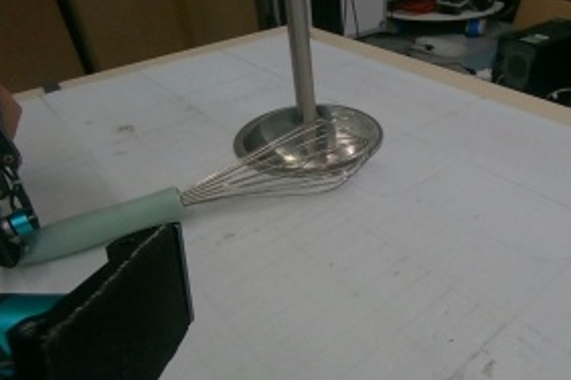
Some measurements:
A tray lid slides in from the camera's right side. Which is hidden last: the whisk or the pale green handle?

The pale green handle.

Which direction, right or left as seen by the camera, moves the pale green handle horizontally farther from the whisk?

Left.

Suppose the photo is turned upside down. Does the pale green handle end up nearer the bottom than the whisk?

No.

